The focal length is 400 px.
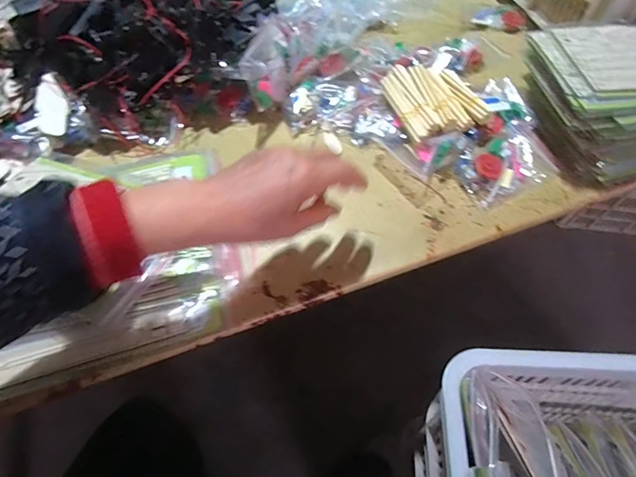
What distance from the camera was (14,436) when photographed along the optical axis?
3.107ft

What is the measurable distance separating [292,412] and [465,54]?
89.9 centimetres

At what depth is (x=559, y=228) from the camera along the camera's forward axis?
1.26 meters

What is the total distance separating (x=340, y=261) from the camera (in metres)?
0.40

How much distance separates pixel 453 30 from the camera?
2.131 feet

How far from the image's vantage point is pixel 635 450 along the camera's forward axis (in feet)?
1.56

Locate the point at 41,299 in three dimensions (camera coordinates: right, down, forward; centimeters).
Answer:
(-16.6, 3.6, 24.2)

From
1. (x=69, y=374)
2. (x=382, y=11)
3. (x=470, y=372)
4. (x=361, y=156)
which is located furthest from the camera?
(x=382, y=11)

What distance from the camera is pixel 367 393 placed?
1025mm

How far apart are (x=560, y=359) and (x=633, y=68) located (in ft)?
1.03

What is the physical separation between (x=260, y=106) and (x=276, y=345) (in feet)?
2.53

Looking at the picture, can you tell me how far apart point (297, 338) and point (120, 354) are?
2.657ft

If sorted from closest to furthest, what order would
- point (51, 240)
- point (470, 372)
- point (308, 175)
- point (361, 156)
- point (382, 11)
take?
point (51, 240)
point (308, 175)
point (470, 372)
point (361, 156)
point (382, 11)

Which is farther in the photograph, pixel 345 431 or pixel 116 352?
pixel 345 431

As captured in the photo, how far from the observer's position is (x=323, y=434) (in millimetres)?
999

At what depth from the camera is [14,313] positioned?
0.24 m

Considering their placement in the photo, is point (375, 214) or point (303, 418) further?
point (303, 418)

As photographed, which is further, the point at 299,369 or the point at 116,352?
the point at 299,369

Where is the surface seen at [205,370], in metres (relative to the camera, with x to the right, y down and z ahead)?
(-0.298, 0.350, 1.072)

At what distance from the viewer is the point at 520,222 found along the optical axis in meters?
0.42

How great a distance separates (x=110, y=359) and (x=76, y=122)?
315 mm

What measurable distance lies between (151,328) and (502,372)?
0.38 metres

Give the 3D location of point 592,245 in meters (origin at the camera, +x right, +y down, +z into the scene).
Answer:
(0.790, 0.021, 1.163)
